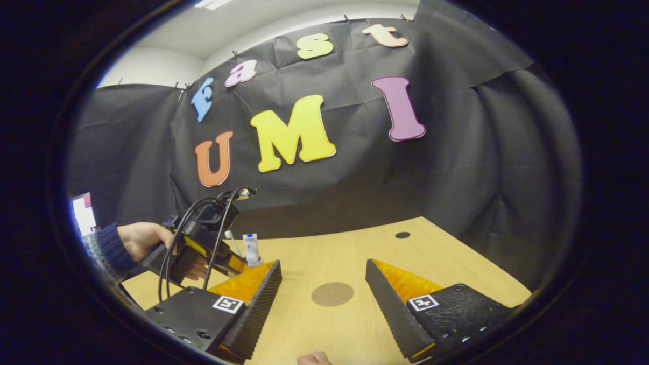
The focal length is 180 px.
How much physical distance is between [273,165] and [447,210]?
77.5cm

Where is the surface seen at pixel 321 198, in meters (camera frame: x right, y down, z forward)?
(-0.014, 0.072, 0.690)

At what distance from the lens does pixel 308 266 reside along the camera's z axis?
43.2 cm

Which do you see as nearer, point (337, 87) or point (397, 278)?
point (397, 278)

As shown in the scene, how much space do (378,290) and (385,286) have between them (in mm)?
15

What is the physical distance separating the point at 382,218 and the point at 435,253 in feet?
1.053

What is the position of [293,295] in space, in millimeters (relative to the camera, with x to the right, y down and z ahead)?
(-68, 275, 297)

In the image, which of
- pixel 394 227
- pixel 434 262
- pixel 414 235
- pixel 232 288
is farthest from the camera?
pixel 394 227

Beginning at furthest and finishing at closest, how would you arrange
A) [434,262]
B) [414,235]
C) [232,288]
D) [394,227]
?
[394,227], [414,235], [434,262], [232,288]

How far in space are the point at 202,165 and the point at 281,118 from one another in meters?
0.573

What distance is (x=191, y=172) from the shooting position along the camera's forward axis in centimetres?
85.9

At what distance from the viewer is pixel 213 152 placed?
0.810m

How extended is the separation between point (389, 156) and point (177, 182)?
1319mm

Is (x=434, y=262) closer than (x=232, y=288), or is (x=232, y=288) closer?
(x=232, y=288)

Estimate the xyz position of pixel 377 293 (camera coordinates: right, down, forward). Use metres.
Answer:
(0.041, 0.097, 0.104)

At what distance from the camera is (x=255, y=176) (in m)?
0.746

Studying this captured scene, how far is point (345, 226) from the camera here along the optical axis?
69.1 centimetres

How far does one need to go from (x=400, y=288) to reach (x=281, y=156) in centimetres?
70.6

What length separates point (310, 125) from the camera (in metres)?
0.675

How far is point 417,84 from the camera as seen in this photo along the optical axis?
0.544 m

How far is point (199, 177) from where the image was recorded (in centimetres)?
84.0

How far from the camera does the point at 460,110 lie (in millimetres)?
508

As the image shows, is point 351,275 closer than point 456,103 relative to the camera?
Yes
